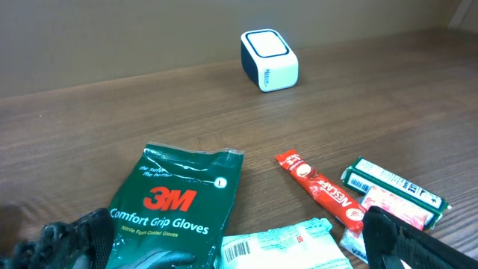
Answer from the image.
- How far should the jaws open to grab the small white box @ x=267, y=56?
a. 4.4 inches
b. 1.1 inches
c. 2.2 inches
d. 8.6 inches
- a
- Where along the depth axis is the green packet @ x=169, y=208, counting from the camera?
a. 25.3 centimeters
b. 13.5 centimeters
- a
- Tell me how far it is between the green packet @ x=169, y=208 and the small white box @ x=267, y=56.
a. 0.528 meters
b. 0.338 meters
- b
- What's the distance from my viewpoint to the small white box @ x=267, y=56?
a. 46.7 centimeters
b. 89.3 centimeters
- a
